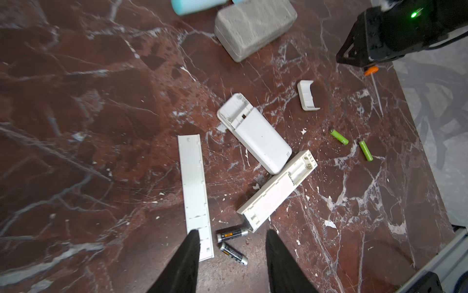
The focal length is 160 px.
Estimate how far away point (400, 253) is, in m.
0.34
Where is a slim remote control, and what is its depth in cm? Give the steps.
Position in the image: (276, 193)
Endpoints: (269, 180), (286, 197)
Size in the image = √((286 - 269)² + (197 - 180)²) = 24 px
True size ≈ 3.4 cm
Depth = focal length × true size / size in the image = 160 × 3.4 / 24 = 22.7 cm
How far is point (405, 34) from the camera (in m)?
0.21
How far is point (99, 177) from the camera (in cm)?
18.6
